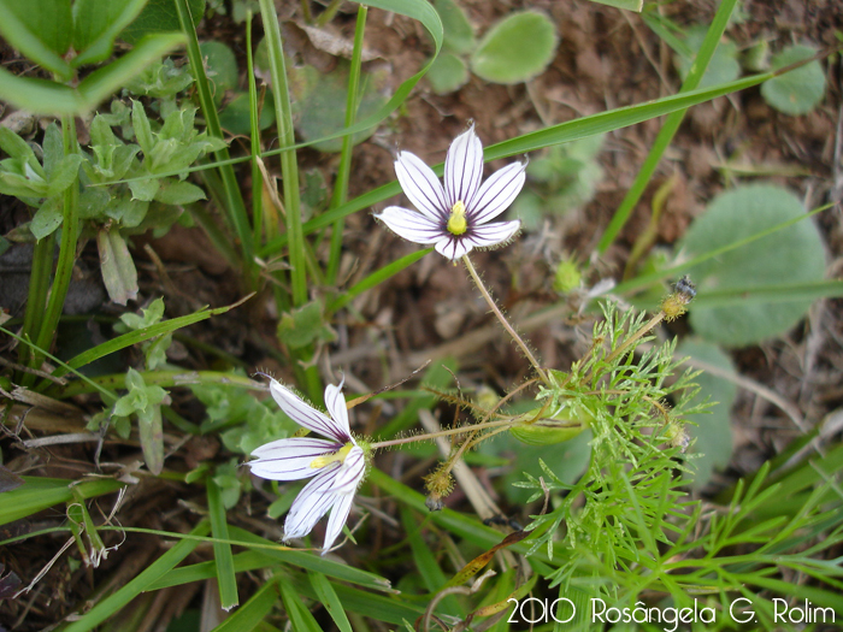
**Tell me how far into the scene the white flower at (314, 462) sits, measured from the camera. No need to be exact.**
The distance from the camera to the white flower at (314, 462) comes out to 104 mm.

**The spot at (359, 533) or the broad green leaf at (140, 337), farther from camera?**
Looking at the spot at (359, 533) and the broad green leaf at (140, 337), the one further back is the spot at (359, 533).

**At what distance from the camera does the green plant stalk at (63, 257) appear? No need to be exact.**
From the viewpoint of this photo, the green plant stalk at (63, 257) is 106 mm away.

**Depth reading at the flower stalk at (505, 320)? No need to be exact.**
In camera coordinates, the flower stalk at (505, 320) has a depth of 108 mm.

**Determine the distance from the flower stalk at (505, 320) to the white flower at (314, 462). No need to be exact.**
The actual distance between the flower stalk at (505, 320) and the white flower at (314, 462) is close to 35 mm.

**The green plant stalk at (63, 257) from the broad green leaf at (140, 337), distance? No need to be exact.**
Measured in 3D, the distance from the green plant stalk at (63, 257) to the broad green leaf at (140, 337) is 16 mm.

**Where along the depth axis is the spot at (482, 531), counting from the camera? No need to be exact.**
Measured from the camera, the spot at (482, 531) is 124 mm away.

